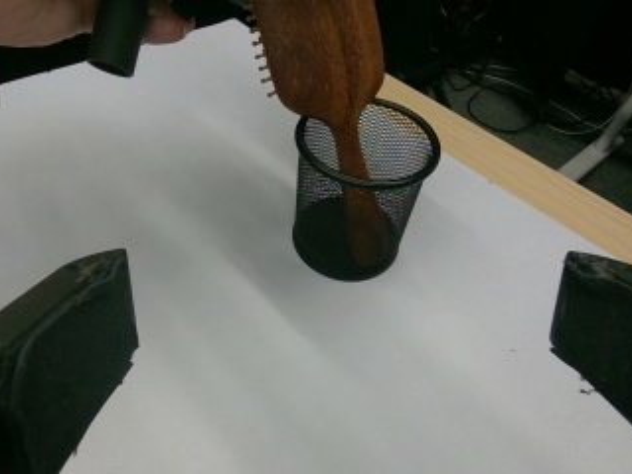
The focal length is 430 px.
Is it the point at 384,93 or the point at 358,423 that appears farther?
the point at 384,93

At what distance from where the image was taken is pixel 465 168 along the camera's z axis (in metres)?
0.408

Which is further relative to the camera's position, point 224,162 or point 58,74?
point 58,74

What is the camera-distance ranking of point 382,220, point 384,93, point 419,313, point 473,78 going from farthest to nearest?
point 473,78 → point 384,93 → point 419,313 → point 382,220

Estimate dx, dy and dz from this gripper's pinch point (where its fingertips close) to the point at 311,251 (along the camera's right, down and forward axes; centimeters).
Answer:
(-0.9, 0.4, 19.3)

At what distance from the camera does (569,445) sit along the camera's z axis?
0.823 ft

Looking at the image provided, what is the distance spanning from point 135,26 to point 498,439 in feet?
1.004

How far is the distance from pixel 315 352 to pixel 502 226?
198 millimetres

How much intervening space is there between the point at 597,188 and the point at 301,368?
59.39 inches

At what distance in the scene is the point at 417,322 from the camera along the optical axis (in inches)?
11.62

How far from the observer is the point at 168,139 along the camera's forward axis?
396mm

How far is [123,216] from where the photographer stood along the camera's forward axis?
1.090 feet

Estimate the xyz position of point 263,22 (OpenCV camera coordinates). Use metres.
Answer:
(-0.030, -0.124, 0.245)

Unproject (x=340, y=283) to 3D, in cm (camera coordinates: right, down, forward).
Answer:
(1.7, 3.3, 31.0)

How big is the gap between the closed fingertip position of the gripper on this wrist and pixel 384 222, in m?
0.162

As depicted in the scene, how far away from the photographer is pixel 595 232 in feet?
1.311

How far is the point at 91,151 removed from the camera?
37.6 centimetres

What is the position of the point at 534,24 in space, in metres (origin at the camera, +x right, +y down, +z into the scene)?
(0.805, -0.785, 1.598)

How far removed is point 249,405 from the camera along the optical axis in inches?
9.79

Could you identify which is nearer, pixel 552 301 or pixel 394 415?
pixel 394 415

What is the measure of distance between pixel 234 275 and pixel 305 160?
4.14 inches

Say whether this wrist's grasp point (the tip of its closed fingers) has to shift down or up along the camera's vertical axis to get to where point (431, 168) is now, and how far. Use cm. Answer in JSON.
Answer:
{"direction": "up", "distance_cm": 4.6}

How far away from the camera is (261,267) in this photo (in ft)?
1.028

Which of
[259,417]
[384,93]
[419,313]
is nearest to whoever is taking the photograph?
[259,417]

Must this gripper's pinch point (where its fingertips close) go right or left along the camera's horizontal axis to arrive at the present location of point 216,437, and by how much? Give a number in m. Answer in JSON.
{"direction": "left", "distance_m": 0.061}

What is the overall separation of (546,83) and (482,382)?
1.603 m

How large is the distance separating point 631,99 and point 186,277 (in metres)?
1.590
